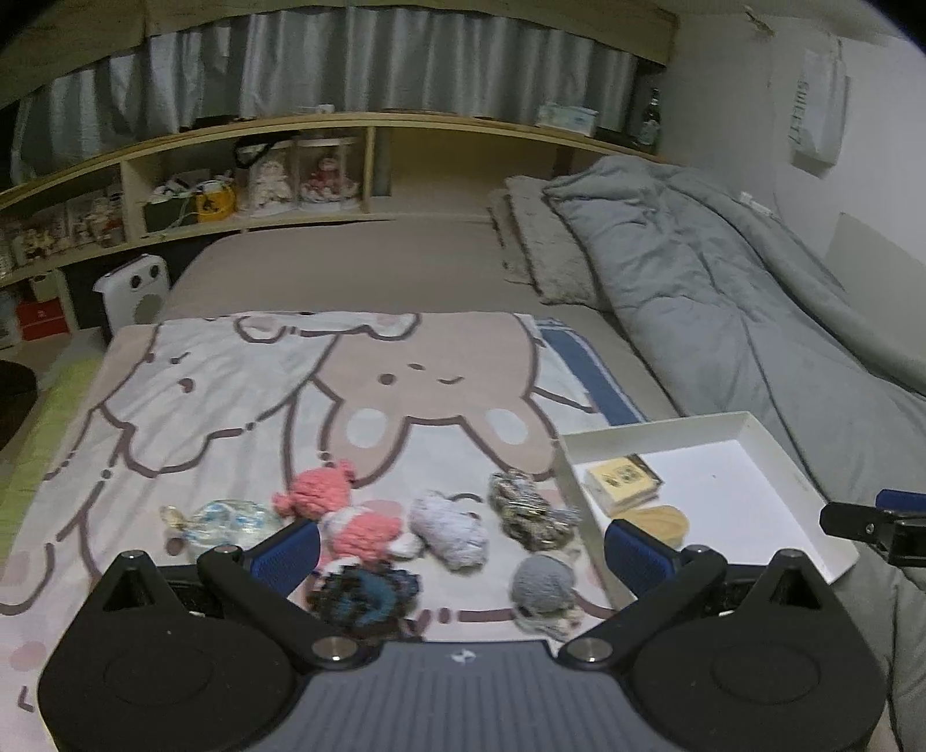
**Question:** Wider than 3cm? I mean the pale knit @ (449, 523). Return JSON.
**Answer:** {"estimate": true}

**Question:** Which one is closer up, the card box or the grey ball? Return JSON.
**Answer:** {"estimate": "grey ball"}

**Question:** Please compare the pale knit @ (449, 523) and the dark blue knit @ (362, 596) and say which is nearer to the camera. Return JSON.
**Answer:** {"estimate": "dark blue knit"}

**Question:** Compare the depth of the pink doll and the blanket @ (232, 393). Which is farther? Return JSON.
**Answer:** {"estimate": "blanket"}

